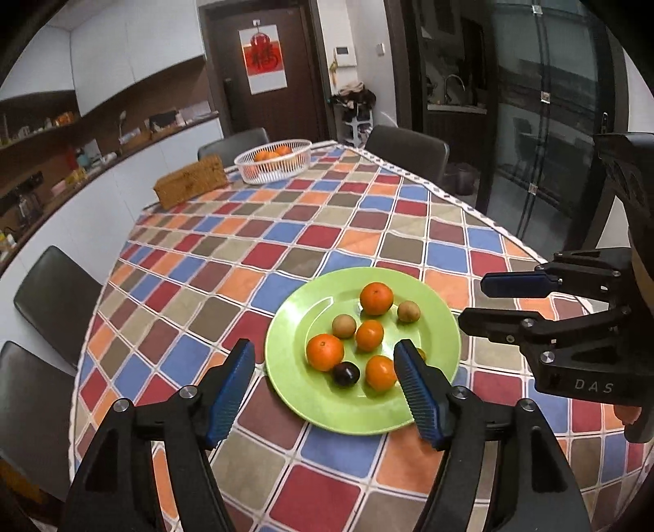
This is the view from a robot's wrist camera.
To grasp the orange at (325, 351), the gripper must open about 0.039 meters.
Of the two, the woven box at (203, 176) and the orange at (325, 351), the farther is the woven box.
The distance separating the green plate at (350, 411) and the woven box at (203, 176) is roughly 0.806 meters.
